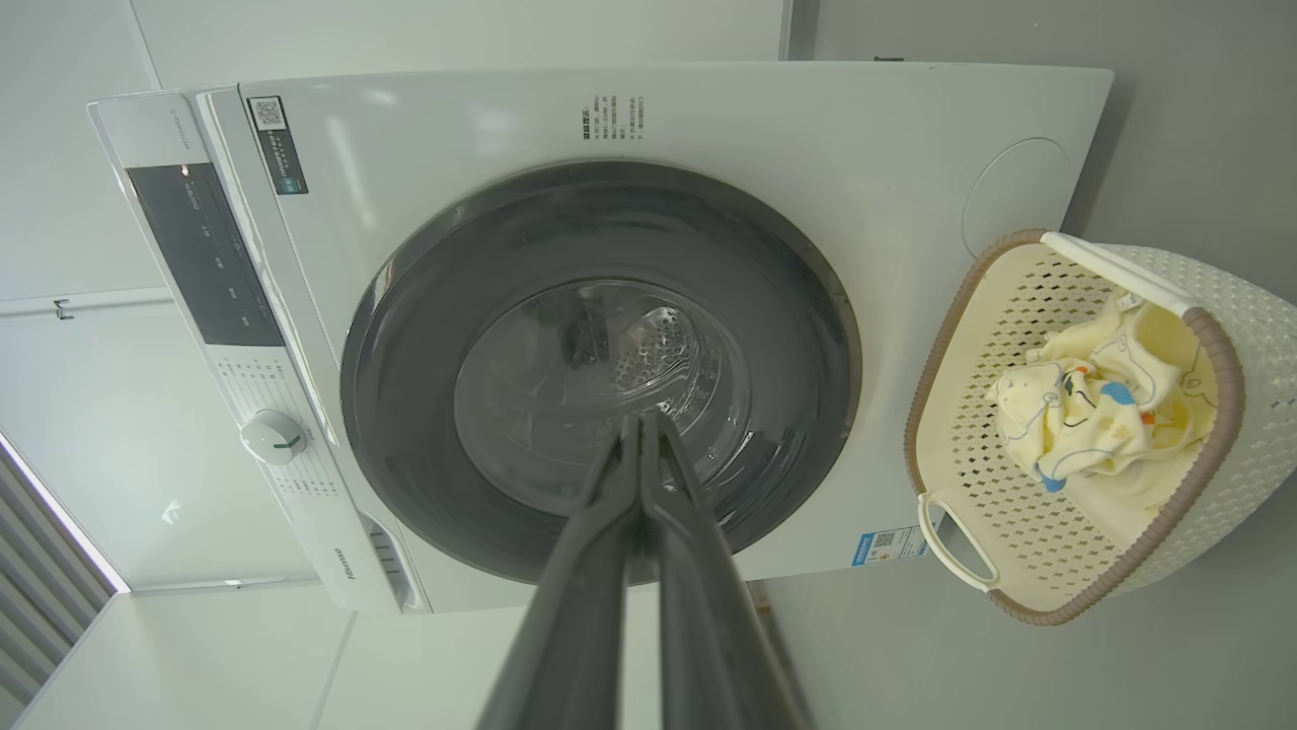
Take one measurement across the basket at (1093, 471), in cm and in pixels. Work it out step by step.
Real size ≈ 28.5 cm
Endpoints: (1047, 625), (1160, 250)
Size in pixels = √((1160 - 1047)² + (625 - 250)²) = 392 px
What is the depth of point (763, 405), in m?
0.501
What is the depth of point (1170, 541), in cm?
30.6
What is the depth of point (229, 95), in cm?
33.0
